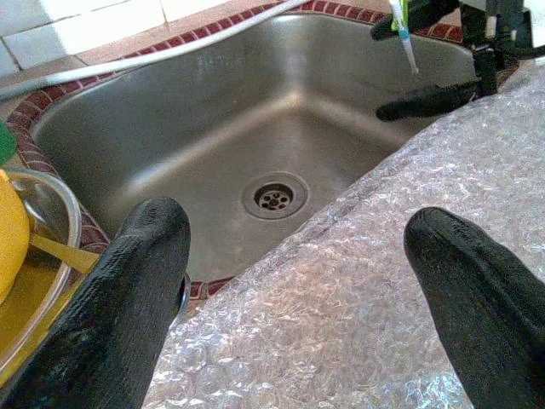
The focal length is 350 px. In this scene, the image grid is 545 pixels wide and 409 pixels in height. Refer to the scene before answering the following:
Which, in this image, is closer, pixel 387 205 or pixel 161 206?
pixel 161 206

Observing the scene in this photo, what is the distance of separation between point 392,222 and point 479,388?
0.311ft

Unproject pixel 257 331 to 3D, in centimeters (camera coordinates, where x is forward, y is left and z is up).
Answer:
(13.1, 0.7, -4.9)

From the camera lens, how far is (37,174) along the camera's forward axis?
19.6cm

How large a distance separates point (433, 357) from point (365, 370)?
25 mm

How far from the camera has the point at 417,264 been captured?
0.094 m

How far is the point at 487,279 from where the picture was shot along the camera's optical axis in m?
0.067

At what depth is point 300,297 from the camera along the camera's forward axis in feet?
0.457

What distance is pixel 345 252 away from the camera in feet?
0.499

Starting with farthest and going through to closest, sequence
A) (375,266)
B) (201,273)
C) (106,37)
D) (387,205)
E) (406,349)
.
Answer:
(106,37) > (201,273) > (387,205) > (375,266) > (406,349)

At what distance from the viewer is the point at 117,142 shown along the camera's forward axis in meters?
0.408

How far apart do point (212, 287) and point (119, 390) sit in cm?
10.5

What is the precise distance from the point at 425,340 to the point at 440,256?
5.9 cm

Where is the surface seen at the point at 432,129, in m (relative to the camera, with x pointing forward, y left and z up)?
(0.205, -0.093, 0.044)

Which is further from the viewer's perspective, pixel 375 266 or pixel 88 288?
pixel 375 266

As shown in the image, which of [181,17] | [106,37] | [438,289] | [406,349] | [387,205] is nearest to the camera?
[438,289]

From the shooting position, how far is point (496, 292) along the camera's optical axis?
0.211 feet

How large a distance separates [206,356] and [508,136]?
196 mm

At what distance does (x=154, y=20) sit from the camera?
1.517 ft

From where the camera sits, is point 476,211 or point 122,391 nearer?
point 122,391

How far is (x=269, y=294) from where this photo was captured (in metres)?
0.142

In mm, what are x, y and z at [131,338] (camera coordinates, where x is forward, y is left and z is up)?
(65, 28, -26)
